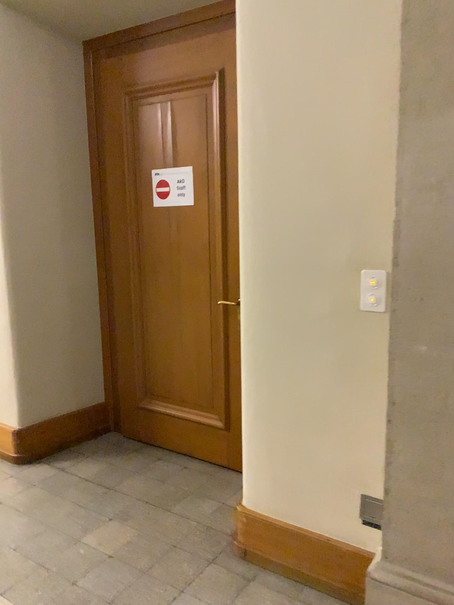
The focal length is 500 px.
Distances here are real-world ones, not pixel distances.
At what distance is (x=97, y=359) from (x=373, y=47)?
259 centimetres

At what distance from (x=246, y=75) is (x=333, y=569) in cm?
192

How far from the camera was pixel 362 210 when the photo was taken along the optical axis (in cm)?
172

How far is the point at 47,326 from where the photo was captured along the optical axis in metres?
3.13

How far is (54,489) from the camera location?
107 inches

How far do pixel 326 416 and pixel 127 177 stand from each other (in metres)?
1.89

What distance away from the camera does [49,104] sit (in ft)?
9.83

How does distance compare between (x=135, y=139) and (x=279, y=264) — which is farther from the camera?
(x=135, y=139)

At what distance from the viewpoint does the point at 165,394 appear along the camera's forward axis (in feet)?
10.3

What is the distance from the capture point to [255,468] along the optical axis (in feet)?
6.95

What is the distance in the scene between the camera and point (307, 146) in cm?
179

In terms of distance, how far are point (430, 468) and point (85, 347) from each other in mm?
2394

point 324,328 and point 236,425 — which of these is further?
point 236,425

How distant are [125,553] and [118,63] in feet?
8.60

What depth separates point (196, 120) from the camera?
8.90ft

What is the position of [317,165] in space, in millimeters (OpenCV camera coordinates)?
(323, -464, 1784)

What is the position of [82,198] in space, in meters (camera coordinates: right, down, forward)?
(-0.92, -0.63, 3.24)

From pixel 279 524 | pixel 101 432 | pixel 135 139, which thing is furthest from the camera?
pixel 101 432

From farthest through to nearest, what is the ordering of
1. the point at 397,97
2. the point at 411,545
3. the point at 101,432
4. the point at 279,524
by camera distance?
the point at 101,432
the point at 279,524
the point at 411,545
the point at 397,97

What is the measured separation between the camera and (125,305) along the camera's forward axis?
319 cm

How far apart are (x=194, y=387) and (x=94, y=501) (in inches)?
32.2

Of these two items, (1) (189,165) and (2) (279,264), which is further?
(1) (189,165)

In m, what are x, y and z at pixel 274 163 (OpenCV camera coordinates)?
(0.18, -0.50, 1.87)
